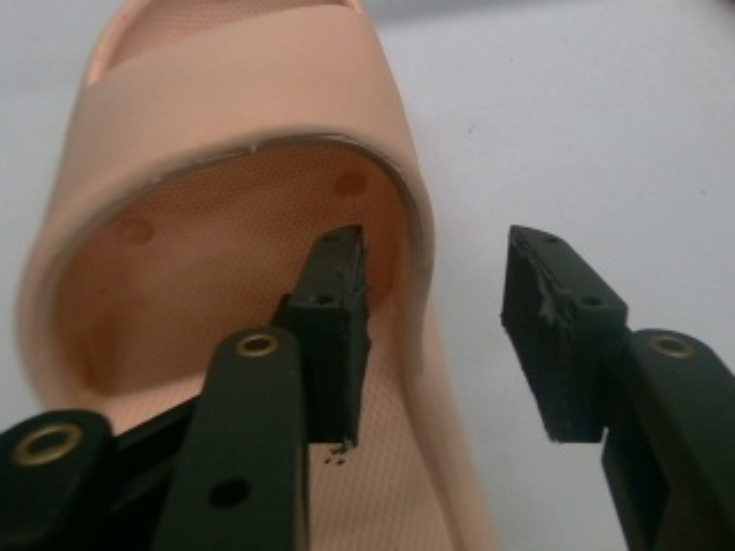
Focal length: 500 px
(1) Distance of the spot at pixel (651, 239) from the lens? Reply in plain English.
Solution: The distance from the camera to the spot at pixel (651, 239) is 0.179 meters.
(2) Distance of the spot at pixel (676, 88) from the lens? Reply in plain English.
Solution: The distance from the camera to the spot at pixel (676, 88) is 0.209 meters.
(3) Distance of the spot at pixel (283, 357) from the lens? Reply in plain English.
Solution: The distance from the camera to the spot at pixel (283, 357) is 0.074 meters.
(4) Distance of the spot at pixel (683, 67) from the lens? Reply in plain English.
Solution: The distance from the camera to the spot at pixel (683, 67) is 0.214 meters.
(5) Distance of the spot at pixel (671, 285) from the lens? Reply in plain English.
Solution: The distance from the camera to the spot at pixel (671, 285) is 0.172 meters.
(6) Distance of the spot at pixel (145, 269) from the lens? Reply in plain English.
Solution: The distance from the camera to the spot at pixel (145, 269) is 0.159 meters.
